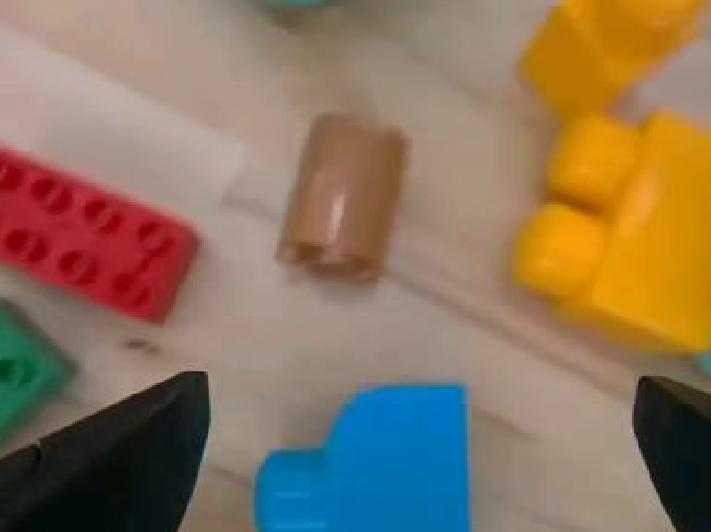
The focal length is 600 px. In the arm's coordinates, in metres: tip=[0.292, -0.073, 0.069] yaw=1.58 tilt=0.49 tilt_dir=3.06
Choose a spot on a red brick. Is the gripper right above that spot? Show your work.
Red brick: pixel (68, 233)
Spot straight below the gripper: (397, 389)
Error right in the picture ≈ -0.095 m
Error up in the picture ≈ 0.045 m
Picture right, in the arm's axes = (cos(yaw), sin(yaw)) = (cos(1.58), sin(1.58)) = (-0.009, 1.000)
Picture up, in the arm's axes = (-sin(yaw), cos(yaw)) = (-1.000, -0.009)
Move = error right * picture right + error up * picture up = -0.095 * (-0.009, 1.000) + 0.045 * (-1.000, -0.009) = (-0.044, -0.095) m
New position = tip + move = (0.292, -0.073) + (-0.044, -0.095) = (0.248, -0.168) m
Distance to move = sqrt((-0.044)^2 + (-0.095)^2) = 0.105 m
Lined up (within 0.02 m)? 0.105 >= 0.02, so no
